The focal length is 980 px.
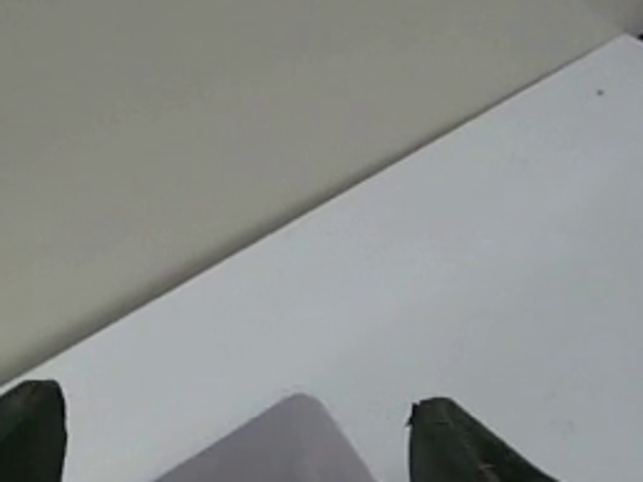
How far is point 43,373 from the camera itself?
438 millimetres

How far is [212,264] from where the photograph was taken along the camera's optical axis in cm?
49.8

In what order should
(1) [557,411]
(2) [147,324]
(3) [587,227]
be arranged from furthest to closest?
(3) [587,227] → (2) [147,324] → (1) [557,411]

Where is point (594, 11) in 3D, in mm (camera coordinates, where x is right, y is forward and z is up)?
(164, 608, 138)

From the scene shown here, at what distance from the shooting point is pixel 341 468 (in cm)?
27.1

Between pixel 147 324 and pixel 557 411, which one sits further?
pixel 147 324

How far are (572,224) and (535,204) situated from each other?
0.076 ft

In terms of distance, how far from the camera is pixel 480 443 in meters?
0.118

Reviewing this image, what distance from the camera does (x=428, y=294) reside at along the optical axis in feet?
1.575

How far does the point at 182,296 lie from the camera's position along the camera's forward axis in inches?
18.68

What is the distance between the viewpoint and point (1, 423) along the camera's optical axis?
12.2cm

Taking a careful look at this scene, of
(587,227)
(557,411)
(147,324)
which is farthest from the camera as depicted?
(587,227)

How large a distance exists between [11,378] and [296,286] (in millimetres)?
143

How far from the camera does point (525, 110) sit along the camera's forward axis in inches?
23.29

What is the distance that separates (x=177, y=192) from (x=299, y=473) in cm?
20.1

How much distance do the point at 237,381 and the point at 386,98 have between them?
0.175m

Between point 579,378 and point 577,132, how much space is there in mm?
184

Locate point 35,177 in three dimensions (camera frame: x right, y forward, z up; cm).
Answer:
(-11.4, 38.5, 2.5)

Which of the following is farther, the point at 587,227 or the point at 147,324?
the point at 587,227

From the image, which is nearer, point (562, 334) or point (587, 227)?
point (562, 334)

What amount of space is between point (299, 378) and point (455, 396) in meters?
0.070

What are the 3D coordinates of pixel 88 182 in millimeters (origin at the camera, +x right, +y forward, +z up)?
(-98, 406, 24)

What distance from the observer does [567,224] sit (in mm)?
518
